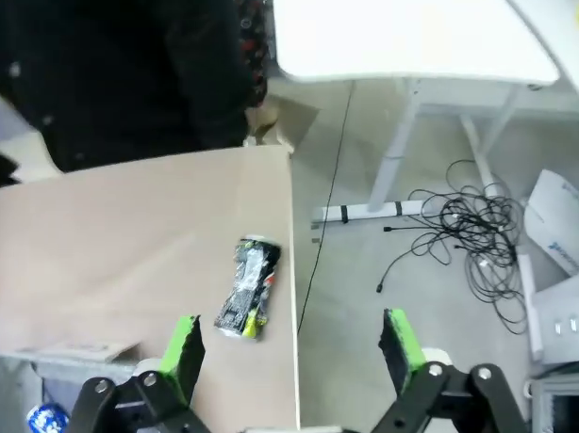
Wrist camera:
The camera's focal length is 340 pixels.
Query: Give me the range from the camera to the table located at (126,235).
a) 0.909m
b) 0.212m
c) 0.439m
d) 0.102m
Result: c)
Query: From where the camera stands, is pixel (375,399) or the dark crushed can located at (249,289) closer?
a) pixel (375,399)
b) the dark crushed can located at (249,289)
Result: b)
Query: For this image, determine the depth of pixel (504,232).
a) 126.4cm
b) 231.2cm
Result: a)
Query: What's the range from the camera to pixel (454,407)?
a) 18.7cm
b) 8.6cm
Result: b)
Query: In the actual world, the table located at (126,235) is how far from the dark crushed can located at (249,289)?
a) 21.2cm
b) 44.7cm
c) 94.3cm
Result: a)
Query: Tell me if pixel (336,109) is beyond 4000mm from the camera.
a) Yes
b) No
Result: b)
